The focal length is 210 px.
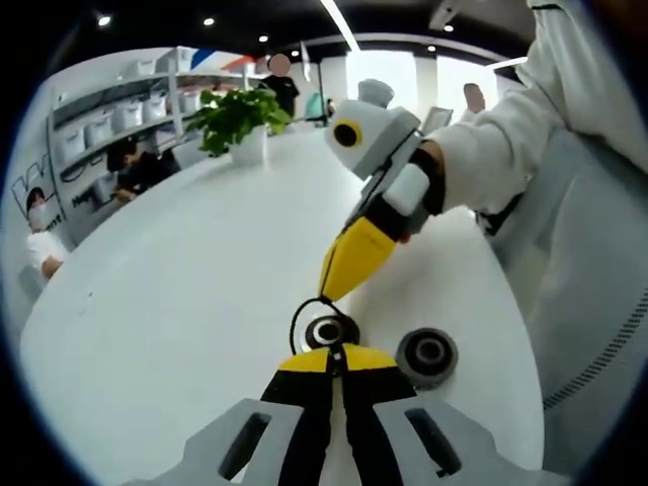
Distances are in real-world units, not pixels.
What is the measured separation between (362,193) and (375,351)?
137 mm

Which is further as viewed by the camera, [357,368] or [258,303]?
[258,303]

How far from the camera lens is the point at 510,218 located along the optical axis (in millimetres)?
199

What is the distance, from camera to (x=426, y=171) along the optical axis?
0.445 ft

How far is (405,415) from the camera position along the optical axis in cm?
5.4

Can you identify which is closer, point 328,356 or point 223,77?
point 328,356

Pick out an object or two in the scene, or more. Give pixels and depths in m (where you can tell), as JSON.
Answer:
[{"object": "wheel", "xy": [331, 331], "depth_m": 0.132}, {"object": "ring", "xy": [298, 316]}]

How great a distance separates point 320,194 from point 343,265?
0.895ft

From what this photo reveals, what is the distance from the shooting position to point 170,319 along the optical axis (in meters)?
0.162

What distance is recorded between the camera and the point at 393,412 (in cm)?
5.4

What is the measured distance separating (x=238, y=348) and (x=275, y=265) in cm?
10.0

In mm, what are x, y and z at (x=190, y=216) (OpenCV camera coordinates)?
(-279, -64, 360)

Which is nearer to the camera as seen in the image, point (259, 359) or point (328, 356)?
point (328, 356)

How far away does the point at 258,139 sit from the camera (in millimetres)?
630

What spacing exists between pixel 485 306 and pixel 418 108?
17.118 feet

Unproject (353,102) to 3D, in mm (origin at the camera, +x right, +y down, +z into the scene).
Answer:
(19, -122, 151)

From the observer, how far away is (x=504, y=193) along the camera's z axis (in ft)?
0.567

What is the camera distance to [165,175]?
106.0cm
